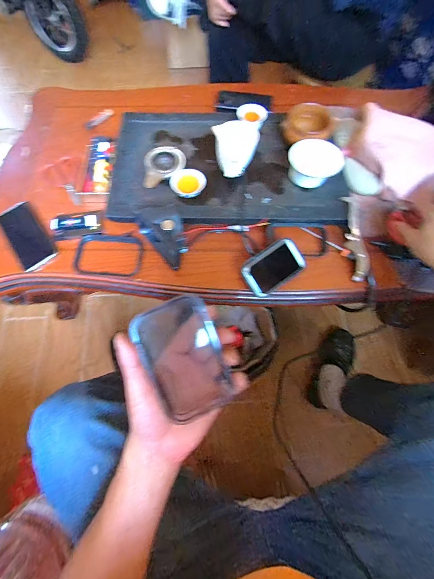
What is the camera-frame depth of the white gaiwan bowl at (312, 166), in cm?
52.0
